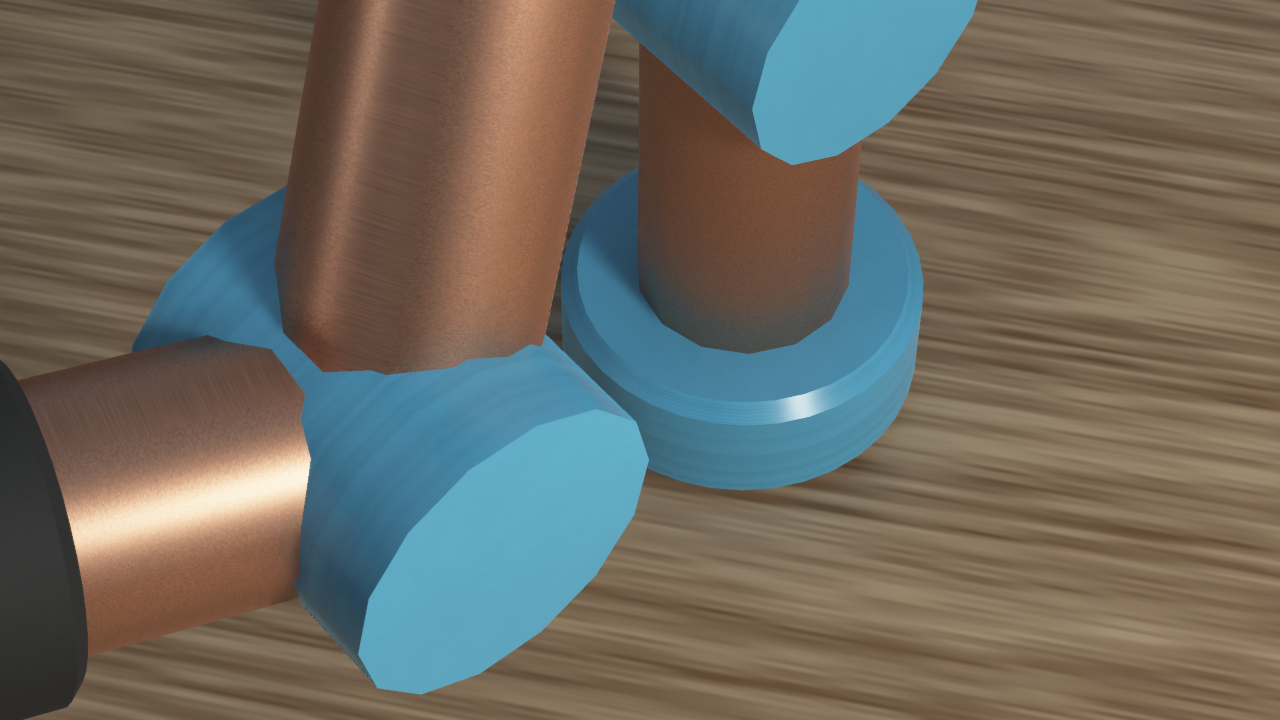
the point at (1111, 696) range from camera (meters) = 0.753
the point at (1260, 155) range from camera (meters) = 0.857
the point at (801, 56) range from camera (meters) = 0.664
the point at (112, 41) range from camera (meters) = 0.880
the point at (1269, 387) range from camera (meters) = 0.809
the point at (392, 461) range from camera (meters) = 0.566
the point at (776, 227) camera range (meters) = 0.734
